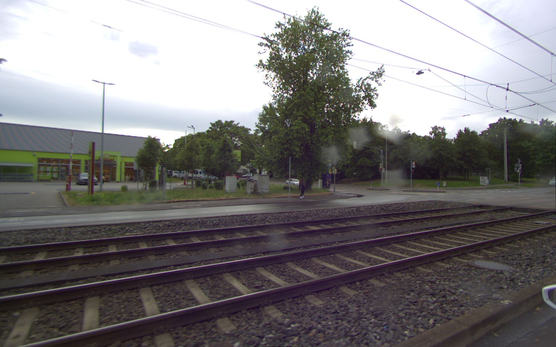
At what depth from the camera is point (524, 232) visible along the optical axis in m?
8.39

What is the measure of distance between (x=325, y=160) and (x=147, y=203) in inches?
629

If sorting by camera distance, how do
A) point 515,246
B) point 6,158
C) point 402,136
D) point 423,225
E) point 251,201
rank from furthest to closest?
point 402,136 → point 6,158 → point 251,201 → point 423,225 → point 515,246

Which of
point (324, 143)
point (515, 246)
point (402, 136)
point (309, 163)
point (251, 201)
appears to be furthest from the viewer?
point (402, 136)

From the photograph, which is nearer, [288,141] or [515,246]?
[515,246]

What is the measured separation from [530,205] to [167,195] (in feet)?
67.1

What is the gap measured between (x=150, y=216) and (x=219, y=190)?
12260mm

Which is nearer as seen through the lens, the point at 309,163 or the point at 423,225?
the point at 423,225

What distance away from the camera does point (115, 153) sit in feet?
149

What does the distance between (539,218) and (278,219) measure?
10.6m

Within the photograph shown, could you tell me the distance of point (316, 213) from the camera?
1132 centimetres

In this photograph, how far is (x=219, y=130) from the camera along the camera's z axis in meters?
66.1

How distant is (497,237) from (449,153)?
163ft

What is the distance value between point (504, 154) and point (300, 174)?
56.4m

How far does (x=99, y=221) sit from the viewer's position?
950 centimetres

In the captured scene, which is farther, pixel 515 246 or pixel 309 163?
pixel 309 163

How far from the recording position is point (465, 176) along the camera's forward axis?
177 feet

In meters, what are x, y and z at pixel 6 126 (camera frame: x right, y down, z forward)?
(-37.26, -6.43, 38.88)

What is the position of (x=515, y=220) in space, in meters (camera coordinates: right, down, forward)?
(9.04, 1.67, 10.94)

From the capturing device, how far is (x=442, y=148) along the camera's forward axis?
50.7 meters

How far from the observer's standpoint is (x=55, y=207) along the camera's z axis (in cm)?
1376

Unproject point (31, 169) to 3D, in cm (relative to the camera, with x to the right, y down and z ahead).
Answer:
(-3530, -92, 4052)

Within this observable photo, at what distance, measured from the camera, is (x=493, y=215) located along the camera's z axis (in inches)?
484
